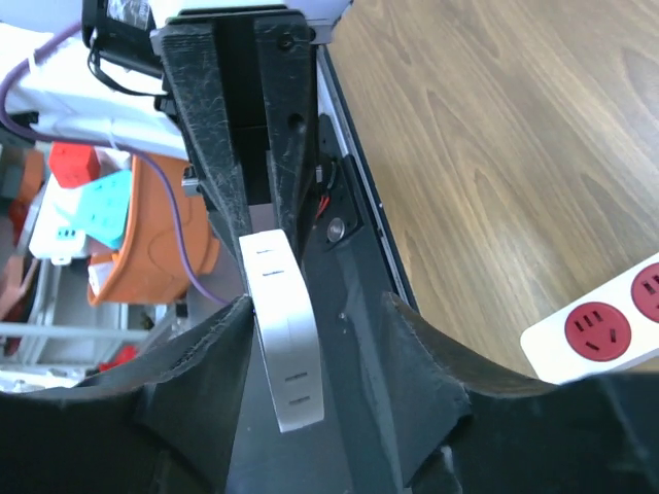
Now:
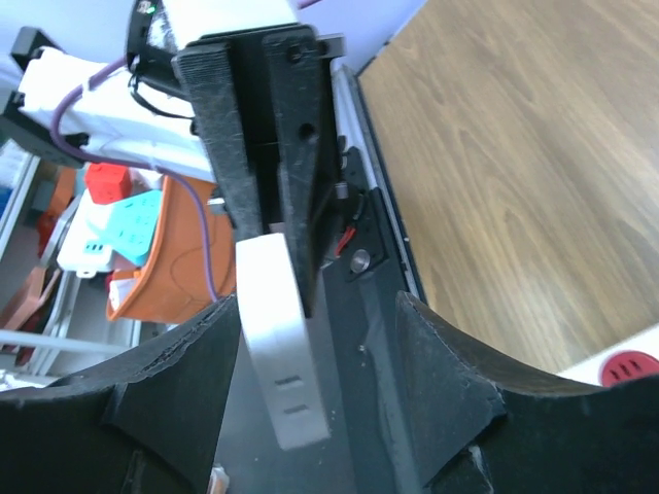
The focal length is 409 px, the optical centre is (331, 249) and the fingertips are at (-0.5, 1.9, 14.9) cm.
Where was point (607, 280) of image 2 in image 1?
[572, 235]
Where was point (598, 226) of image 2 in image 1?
[564, 183]
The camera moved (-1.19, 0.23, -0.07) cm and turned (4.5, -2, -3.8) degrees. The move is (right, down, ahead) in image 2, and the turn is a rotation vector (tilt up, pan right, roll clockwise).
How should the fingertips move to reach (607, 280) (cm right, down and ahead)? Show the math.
In image 1: (572, 235)
Lens distortion: small
Corrected for the turn = (572, 235) rotated by (-4.5, 2, 3.8) degrees = (591, 284)
Parallax in x = 591 - 607 = -16 px
Pixels from centre = 591 - 331 = 260 px
Depth = (focal length · move right - pixels from centre · move ahead) / parallax = (409 · (-1.19) - 260 · (-0.07)) / (-16) = (-486.71 - (-18.2)) / (-16) = -468.51 / (-16) = 29.3 cm
Right of the camera ≈ 20.0 cm
Down from the camera ≈ 2.2 cm
From the fingertips = (right, down, depth) - fingertips = (20.0, 2.2, 29.3) - (-0.5, 1.9, 14.9) = (20.5, 0.3, 14.4) cm
If I closed now, would that point be between the fingertips? no
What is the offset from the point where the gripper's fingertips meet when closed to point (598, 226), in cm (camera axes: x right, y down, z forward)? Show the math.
In image 1: (564, 183)
Lens distortion: small, but the point shifts too little to triangulate reliably
Depth ≈ 30.8 cm
Right of the camera ≈ 20.4 cm
Down from the camera ≈ -1.8 cm
From the fingertips = (right, down, depth) - fingertips = (20.4, -1.8, 30.8) - (-0.5, 1.9, 14.9) = (20.9, -3.7, 15.9) cm
If I closed now, would that point be between the fingertips? no
